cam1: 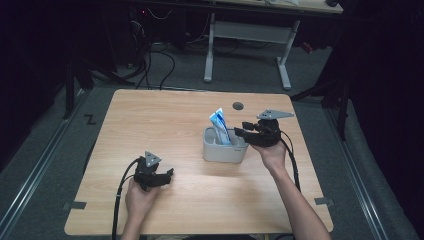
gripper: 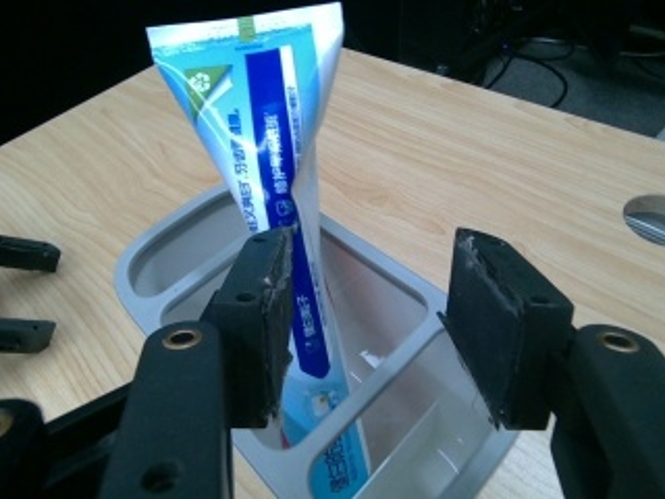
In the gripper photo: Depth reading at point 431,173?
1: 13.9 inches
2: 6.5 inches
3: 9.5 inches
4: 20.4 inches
1

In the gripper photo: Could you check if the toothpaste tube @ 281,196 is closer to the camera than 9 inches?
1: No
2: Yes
2

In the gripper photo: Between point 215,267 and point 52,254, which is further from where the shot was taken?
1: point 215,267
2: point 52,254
2

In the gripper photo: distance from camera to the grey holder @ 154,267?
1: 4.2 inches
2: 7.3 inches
2

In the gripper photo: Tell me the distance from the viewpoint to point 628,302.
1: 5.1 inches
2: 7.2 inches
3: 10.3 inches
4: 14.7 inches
3

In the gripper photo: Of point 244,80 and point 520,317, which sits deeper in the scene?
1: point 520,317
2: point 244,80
2

